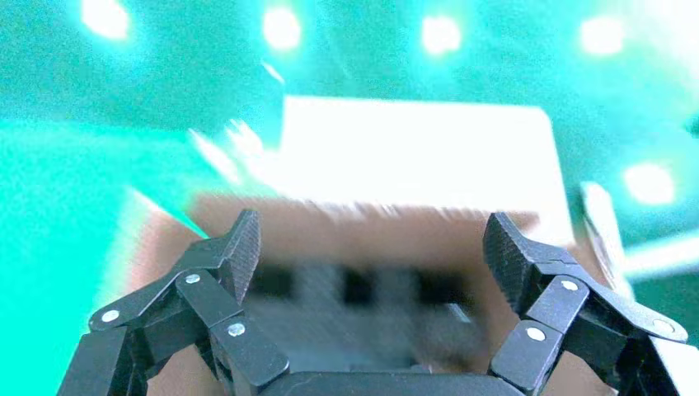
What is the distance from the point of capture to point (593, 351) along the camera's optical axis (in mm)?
96

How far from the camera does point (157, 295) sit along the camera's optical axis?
9.5 centimetres

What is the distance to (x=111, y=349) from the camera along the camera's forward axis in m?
0.077

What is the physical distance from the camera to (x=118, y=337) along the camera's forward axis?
8.0cm

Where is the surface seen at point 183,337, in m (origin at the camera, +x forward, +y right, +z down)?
(0.100, -0.047, 0.038)

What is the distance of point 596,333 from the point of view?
0.093m

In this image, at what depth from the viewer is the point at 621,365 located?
0.307 ft

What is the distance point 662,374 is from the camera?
0.076 m

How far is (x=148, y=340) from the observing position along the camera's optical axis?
0.091 m

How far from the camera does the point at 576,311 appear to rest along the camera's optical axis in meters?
0.090
